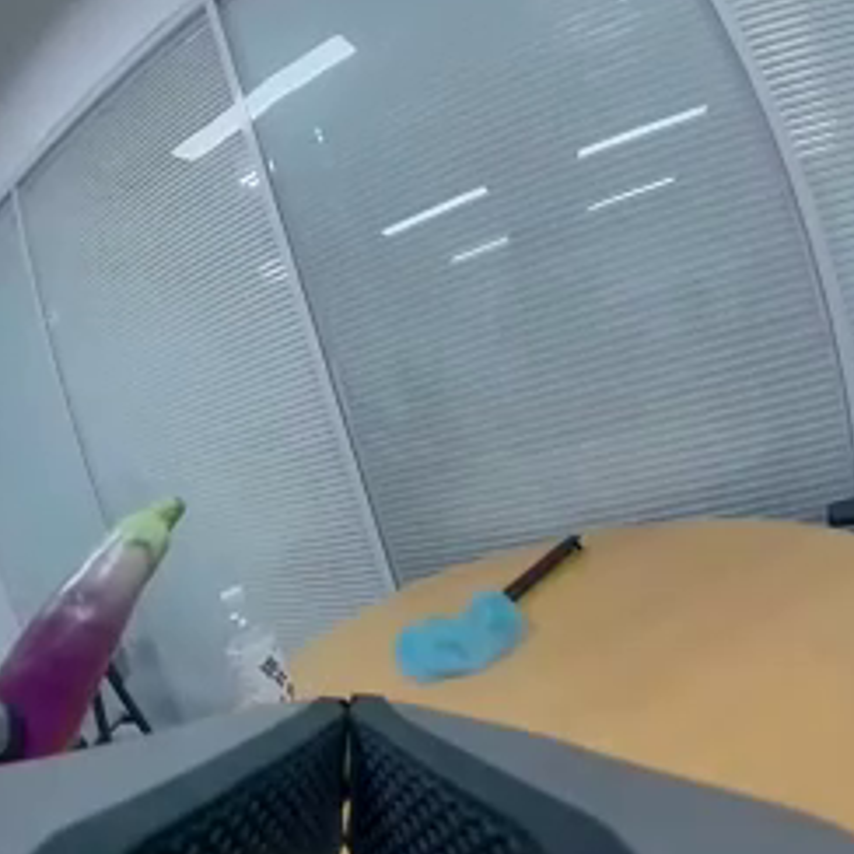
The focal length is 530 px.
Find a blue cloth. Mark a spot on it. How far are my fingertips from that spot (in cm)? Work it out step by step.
Where the fingertips would meet: pixel (330, 695), depth ≈ 10.7 cm
Blue cloth: pixel (481, 635), depth ≈ 74.1 cm
Ahead = object depth − fingertip depth = 74.1 − 10.7 = 63.4 cm
Right of the fingertips ≈ 17.9 cm
Down from the fingertips ≈ 22.4 cm
Straight-line distance = √(ahead² + right² + down²) = √(63.4² + 17.9² + 22.4²) = 69.6 cm
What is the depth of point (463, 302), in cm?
114.8
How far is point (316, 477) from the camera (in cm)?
140.8
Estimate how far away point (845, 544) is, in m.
0.616
